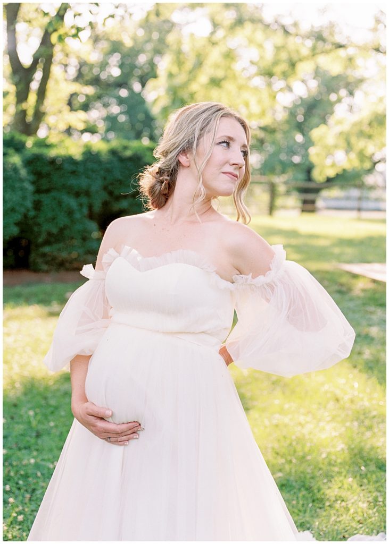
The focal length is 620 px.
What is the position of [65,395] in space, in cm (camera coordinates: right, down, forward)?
(-117, 112, 564)

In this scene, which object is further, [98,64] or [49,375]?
[98,64]

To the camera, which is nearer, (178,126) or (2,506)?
(178,126)

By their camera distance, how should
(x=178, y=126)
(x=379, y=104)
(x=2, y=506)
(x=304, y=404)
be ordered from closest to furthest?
(x=178, y=126) < (x=2, y=506) < (x=304, y=404) < (x=379, y=104)

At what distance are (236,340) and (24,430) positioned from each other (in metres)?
3.04

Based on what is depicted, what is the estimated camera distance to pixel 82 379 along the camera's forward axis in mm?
2488

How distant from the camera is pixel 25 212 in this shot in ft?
36.4

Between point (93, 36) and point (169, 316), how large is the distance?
2247cm

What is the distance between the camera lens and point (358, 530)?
138 inches

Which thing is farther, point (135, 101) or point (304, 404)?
point (135, 101)

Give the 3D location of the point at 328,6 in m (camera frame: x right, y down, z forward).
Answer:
(3.36, -6.69, 15.60)

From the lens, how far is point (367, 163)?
57.1ft

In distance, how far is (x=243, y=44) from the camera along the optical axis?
1638cm

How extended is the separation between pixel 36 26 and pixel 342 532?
14001 mm

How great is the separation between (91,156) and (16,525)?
9.25m

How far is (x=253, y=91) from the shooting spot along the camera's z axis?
17.0m

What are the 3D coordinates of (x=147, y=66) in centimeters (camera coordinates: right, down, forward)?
(-258, -1119, 3378)

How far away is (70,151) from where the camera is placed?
11891 mm

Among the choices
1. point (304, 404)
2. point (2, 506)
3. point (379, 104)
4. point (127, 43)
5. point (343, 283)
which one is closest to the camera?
point (2, 506)

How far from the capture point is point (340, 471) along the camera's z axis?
13.8ft

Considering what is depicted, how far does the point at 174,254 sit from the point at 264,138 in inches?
1450

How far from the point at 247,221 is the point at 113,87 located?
112ft

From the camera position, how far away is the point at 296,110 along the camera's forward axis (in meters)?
37.5
